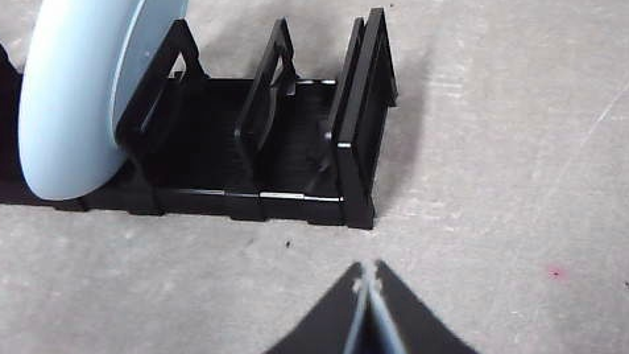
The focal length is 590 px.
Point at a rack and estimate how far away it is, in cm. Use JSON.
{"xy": [277, 144], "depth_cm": 40.2}
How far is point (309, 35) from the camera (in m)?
0.493
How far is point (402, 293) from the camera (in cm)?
11.0
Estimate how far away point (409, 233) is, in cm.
35.9
